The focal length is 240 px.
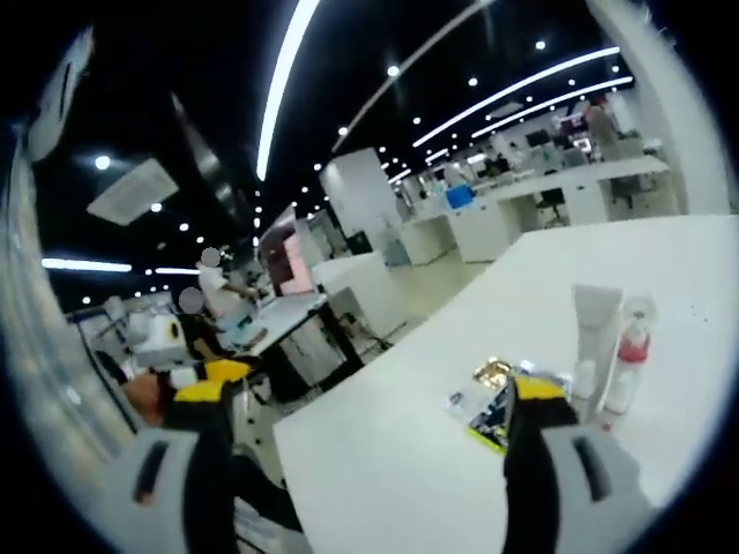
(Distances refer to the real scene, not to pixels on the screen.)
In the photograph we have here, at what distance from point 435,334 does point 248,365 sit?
1.447 ft

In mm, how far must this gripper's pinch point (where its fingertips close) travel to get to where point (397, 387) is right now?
359

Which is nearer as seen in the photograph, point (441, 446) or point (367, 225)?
point (441, 446)

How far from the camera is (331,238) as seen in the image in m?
5.327

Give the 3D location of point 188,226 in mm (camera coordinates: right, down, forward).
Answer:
(-3484, -927, 3618)

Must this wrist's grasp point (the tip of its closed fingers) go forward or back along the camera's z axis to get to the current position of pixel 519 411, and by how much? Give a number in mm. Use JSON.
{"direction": "back", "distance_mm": 62}

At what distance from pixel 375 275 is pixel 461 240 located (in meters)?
1.371

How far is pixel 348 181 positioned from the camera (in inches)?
171.67

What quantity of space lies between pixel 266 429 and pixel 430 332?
172.4 cm

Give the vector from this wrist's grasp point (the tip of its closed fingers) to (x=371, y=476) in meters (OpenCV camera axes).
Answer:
(-0.010, 0.234, 0.131)

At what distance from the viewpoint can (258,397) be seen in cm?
156.4

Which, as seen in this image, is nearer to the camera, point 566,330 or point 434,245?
point 566,330

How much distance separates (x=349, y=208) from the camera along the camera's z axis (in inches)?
179.44

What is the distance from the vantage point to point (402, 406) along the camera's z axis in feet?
1.253

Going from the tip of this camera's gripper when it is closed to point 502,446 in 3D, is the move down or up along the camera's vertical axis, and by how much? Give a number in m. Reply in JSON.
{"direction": "down", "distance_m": 0.162}

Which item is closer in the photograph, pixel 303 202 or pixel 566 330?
pixel 566 330

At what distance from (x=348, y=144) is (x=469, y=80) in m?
2.679

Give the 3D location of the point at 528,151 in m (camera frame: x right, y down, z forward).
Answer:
(3.441, -2.691, 3.932)

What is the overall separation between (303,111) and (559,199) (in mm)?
3528

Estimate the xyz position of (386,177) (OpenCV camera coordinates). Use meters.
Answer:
(0.321, -1.983, 4.614)

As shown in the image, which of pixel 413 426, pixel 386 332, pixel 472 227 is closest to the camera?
pixel 413 426

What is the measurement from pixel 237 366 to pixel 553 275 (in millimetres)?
705

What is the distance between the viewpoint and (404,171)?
5.059 metres

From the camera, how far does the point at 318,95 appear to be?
2.482m

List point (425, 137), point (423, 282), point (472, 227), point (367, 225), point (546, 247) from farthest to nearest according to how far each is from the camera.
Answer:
point (425, 137), point (367, 225), point (423, 282), point (472, 227), point (546, 247)

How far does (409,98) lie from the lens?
3.296 m

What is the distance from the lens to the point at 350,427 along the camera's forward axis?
379 mm
